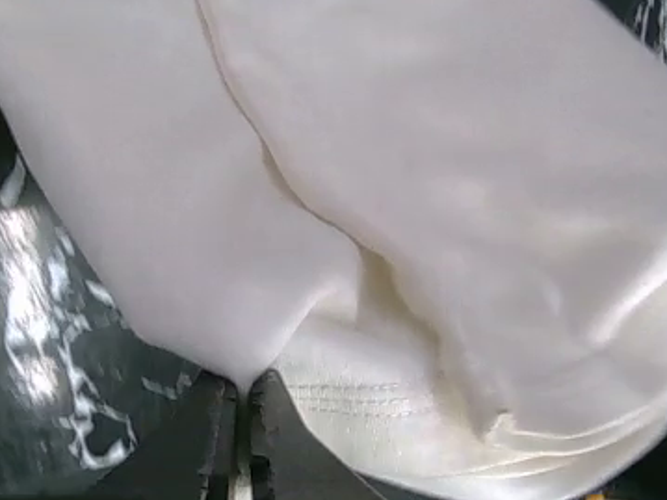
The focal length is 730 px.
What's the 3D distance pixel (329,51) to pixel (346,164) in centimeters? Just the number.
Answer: 5.2
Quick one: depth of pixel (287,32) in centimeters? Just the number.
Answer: 25.4
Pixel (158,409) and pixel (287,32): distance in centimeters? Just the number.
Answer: 16.6
